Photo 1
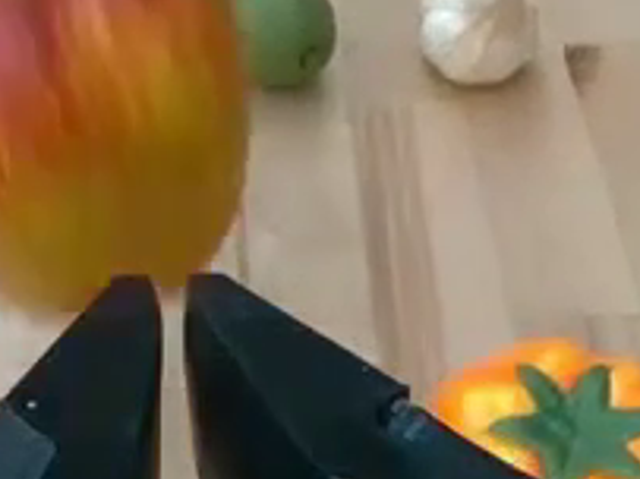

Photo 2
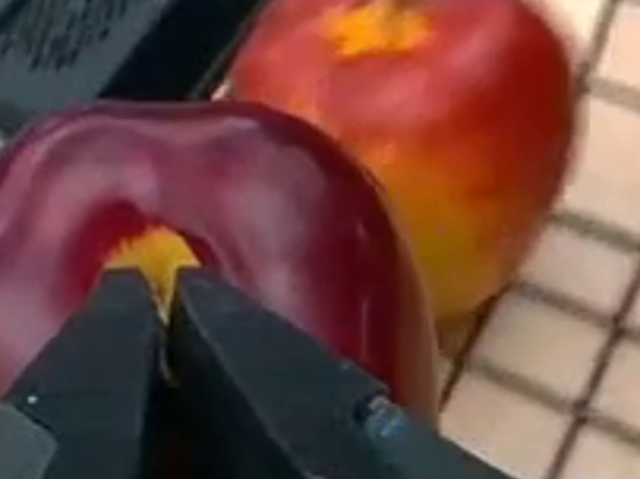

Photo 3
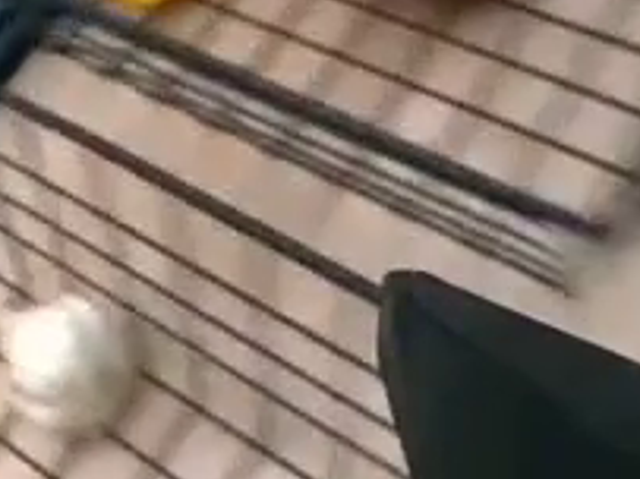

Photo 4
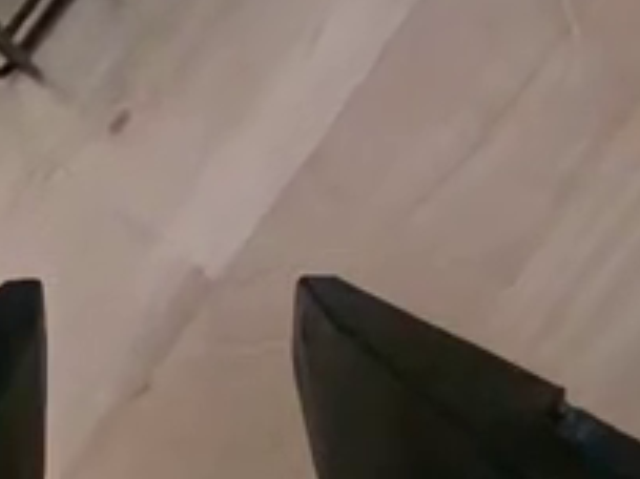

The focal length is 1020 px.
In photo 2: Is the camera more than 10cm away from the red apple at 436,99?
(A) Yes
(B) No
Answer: (A) Yes
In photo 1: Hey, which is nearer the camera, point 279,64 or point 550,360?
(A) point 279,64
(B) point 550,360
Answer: (B) point 550,360
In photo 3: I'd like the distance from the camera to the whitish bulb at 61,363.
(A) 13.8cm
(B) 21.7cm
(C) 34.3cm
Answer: (C) 34.3cm
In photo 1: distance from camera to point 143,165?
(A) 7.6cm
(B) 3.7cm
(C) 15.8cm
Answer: (C) 15.8cm
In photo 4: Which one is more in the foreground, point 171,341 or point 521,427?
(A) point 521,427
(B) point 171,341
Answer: (A) point 521,427
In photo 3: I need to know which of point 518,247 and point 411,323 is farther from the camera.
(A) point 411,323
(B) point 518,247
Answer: (B) point 518,247
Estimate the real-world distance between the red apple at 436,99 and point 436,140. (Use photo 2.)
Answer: 0.8cm
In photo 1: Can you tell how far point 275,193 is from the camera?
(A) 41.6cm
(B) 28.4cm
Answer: (A) 41.6cm
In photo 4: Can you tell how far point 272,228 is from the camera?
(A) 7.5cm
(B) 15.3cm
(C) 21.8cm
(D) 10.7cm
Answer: (C) 21.8cm
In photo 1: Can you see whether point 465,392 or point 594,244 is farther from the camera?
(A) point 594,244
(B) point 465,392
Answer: (A) point 594,244
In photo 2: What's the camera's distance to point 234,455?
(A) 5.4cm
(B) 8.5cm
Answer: (B) 8.5cm
